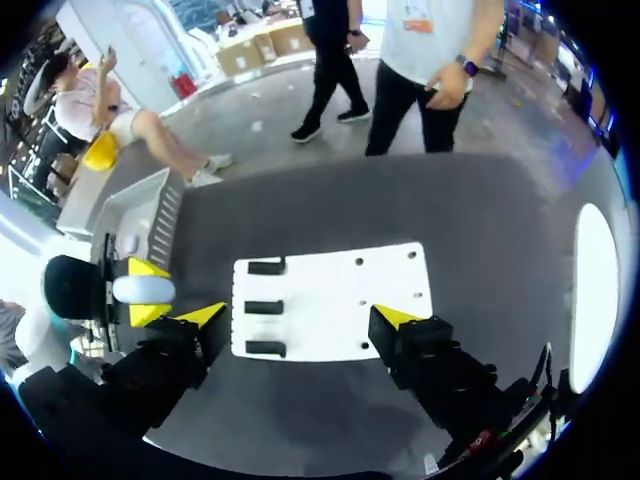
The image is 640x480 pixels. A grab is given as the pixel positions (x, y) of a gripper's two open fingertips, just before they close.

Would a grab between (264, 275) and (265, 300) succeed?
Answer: No

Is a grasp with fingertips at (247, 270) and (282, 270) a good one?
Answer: No

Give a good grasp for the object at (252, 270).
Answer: [[271, 257], [271, 282]]

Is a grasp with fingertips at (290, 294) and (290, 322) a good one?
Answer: No

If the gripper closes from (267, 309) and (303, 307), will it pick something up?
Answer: No

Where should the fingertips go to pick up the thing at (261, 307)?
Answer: [[267, 322], [268, 294]]

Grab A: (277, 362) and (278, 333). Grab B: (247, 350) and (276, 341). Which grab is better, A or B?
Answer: A

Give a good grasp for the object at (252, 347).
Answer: [[268, 360], [270, 333]]

